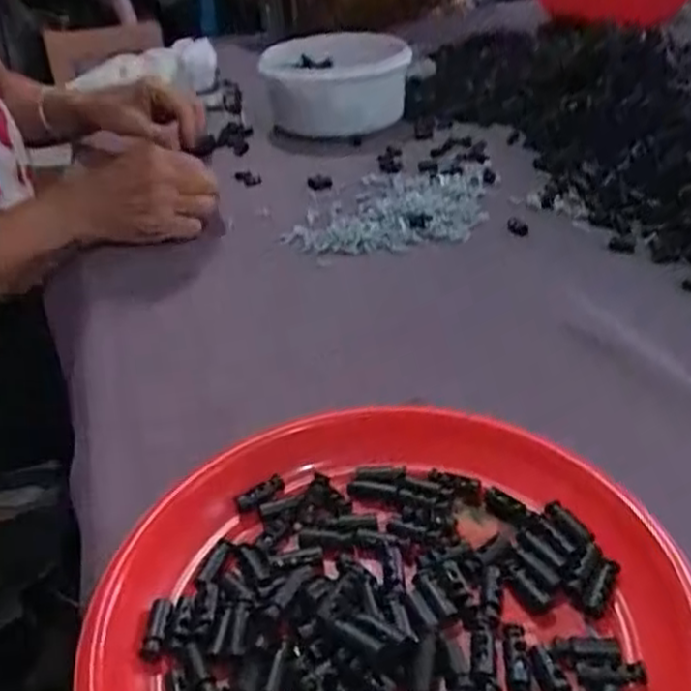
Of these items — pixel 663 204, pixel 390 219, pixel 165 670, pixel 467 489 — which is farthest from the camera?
pixel 390 219

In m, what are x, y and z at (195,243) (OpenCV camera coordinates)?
(-0.124, -0.084, 0.611)

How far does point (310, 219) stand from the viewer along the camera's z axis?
63.9 centimetres

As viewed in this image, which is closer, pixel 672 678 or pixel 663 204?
pixel 672 678

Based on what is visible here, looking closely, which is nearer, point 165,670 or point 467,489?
point 165,670

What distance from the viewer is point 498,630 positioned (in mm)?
288

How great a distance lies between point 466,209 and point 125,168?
347mm

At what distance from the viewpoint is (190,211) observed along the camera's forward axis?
60.7 centimetres

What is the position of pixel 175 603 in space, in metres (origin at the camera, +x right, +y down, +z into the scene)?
(-0.072, 0.109, 0.309)

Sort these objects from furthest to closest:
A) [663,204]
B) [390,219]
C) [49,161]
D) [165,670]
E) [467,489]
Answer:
[49,161]
[390,219]
[663,204]
[467,489]
[165,670]

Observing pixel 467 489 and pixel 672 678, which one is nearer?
pixel 672 678

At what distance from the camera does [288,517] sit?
1.134ft

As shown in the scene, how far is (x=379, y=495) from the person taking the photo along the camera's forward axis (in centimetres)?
35.1

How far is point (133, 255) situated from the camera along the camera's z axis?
0.595 meters

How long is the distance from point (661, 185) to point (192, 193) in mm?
363

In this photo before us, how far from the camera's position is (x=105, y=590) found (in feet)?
0.964

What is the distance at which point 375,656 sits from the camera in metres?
0.271

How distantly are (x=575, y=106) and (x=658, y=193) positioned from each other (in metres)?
0.209

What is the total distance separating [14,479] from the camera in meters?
0.706

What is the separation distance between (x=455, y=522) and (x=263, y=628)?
9.8 centimetres

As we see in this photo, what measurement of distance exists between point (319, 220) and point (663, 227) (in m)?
0.268

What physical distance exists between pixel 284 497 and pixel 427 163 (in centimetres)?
45.1

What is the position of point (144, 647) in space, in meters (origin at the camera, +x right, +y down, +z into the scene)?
(-0.079, 0.119, 0.289)
